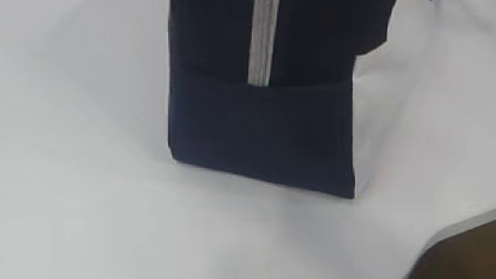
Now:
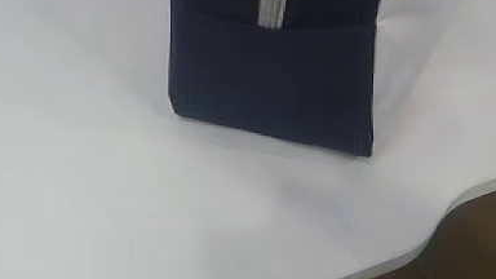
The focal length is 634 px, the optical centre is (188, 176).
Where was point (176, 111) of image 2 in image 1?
[175, 157]
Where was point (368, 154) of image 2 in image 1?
[352, 196]
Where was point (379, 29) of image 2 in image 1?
[355, 85]
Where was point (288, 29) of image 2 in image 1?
[274, 86]
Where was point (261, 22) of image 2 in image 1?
[251, 80]
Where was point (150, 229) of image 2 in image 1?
[152, 267]
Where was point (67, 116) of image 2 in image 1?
[75, 163]
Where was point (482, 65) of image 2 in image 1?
[456, 112]
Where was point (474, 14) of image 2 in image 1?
[448, 65]
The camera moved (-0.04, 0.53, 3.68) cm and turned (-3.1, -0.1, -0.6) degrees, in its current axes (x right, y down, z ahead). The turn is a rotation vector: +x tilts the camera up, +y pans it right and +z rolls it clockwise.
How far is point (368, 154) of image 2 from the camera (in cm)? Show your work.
Match in image 1: (352, 196)
Lens distortion: small
With the camera's turn undone = (352, 196) rotated by (3.1, 0.1, 0.6) degrees = (353, 163)
Disparity in x = 353 − 368 = -15 px
Pixels from centre = 353 − 188 = 165 px
Depth = (focal length × move right − pixels from centre × move ahead) ÷ disparity = (634 × (-0.04) − 165 × 3.68) ÷ (-15) = (-25.36 − 607.2) ÷ (-15) = -632.56 ÷ (-15) = 42.2 cm
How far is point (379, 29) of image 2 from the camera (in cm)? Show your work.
Match in image 1: (355, 85)
Lens distortion: small
With the camera's turn undone = (355, 85) rotated by (3.1, 0.1, 0.6) degrees = (359, 51)
Disparity in y = 51 − 29 = 22 px
Pixels from centre = 51 − 176 = -125 px
Depth = (focal length × move down − pixels from centre × move ahead) ÷ disparity = (634 × 0.53 − (-125) × 3.68) ÷ 22 = (336.02 − (-460)) ÷ 22 = 796.02 ÷ 22 = 36.2 cm
